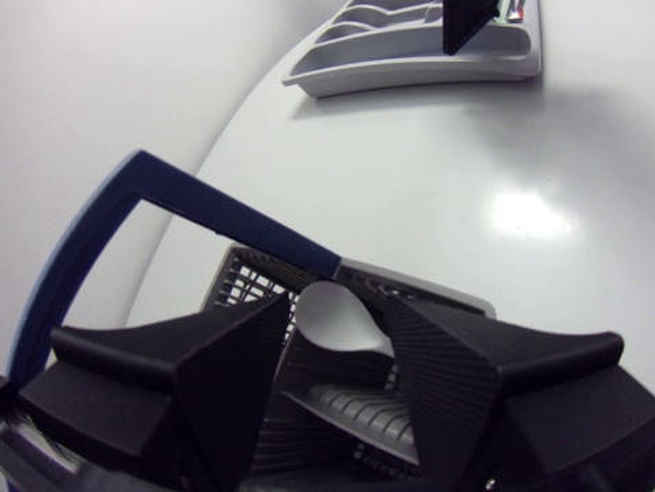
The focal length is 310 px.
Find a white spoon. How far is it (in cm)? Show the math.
Pixel: (337, 325)
Edges: (342, 350), (349, 291)
Size in pixels = √((349 − 342)² + (350 − 291)²) = 59 px
Actual size ≈ 2.6 cm
Depth = focal length × actual size / size in pixels = 310 × 2.6 / 59 = 13.7 cm
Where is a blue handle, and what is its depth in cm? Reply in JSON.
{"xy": [146, 179], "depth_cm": 6.5}
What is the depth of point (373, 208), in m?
0.291
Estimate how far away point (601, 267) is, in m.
0.153
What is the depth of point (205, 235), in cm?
44.2
